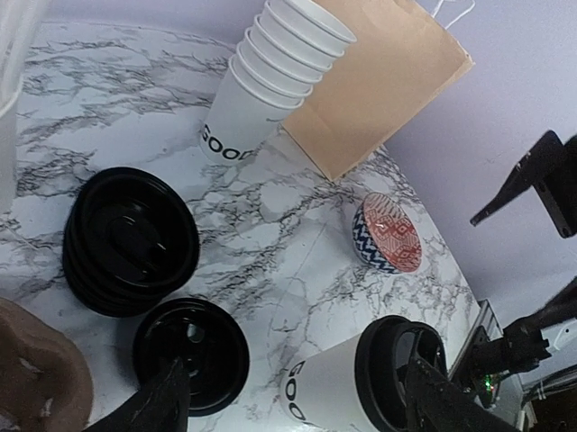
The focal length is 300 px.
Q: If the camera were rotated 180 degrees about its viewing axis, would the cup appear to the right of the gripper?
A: Yes.
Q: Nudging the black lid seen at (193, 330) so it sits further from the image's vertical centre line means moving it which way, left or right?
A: Left.
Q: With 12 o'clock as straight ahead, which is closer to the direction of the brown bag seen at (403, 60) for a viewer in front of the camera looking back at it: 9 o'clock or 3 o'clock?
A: 9 o'clock.
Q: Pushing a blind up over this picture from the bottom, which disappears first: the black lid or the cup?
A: The black lid.
